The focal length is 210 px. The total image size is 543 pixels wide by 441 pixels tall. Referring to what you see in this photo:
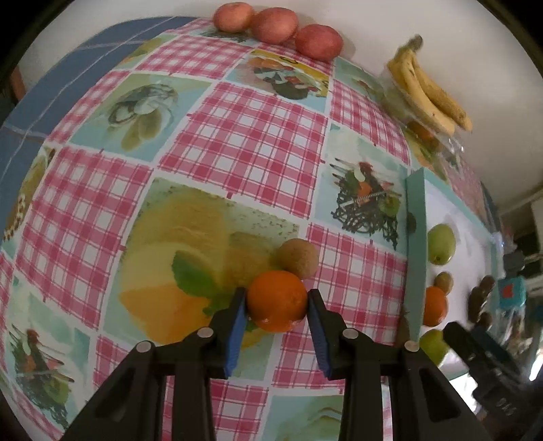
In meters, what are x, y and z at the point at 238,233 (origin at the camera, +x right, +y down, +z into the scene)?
(-0.025, -0.003, 0.139)

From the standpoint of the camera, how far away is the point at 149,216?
12.3cm

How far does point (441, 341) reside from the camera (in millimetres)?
129

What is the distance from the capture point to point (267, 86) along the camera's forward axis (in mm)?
183

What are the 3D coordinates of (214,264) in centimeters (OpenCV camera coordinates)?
(-3.8, 1.7, 12.9)

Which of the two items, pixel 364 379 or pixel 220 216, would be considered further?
pixel 220 216

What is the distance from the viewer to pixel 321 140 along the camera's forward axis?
7.20 inches

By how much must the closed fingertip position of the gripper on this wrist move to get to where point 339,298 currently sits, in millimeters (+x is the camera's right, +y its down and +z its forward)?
(49, 10, 17)

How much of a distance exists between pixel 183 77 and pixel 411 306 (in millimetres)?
322

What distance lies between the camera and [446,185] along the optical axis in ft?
0.624

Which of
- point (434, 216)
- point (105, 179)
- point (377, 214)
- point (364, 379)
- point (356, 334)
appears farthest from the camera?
point (434, 216)

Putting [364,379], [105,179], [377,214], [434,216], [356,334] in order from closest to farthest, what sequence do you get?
[364,379] → [356,334] → [105,179] → [377,214] → [434,216]

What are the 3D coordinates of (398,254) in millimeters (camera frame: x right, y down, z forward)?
(120, 16, 177)

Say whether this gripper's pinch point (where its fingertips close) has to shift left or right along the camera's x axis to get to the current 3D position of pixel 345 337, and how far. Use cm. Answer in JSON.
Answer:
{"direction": "right", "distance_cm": 2.6}

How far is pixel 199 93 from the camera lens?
0.522 ft

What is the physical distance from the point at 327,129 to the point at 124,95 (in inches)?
8.72

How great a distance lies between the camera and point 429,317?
0.140 m

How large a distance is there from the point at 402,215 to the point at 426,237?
0.045 meters

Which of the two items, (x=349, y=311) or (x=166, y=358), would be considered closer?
(x=166, y=358)

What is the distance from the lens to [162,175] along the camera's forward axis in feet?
0.432

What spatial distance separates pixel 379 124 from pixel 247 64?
0.607 ft

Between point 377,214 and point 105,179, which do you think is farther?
point 377,214

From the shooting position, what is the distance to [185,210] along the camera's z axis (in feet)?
0.431

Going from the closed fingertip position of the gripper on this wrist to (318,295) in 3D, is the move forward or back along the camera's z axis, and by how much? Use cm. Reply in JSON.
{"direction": "back", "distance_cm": 2.8}

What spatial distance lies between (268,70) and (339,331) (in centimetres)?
27.0

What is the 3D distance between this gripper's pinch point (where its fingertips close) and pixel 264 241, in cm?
3.6
